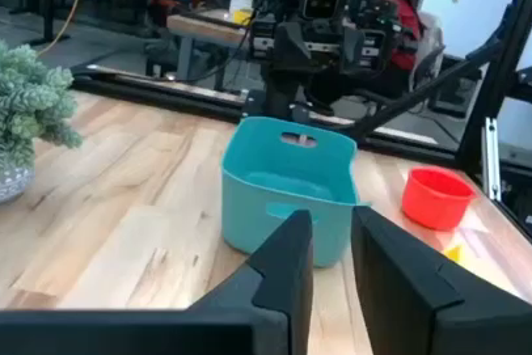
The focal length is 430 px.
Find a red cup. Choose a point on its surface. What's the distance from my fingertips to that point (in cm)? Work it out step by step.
Where the fingertips would meet: pixel (330, 227), depth ≈ 11.0 cm
Red cup: pixel (439, 194), depth ≈ 51.4 cm
Forward = object depth - fingertip depth = 51.4 - 11.0 = 40.4 cm
Right of the fingertips ≈ 17.0 cm
Down from the fingertips ≈ 3.1 cm
Total distance = √(forward² + right² + down²) = √(40.4² + 17.0² + 3.1²) = 43.9 cm
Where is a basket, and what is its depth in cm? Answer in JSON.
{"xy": [288, 159], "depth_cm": 56.0}
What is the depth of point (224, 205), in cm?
39.0
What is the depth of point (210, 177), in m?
0.536
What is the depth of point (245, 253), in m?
0.407
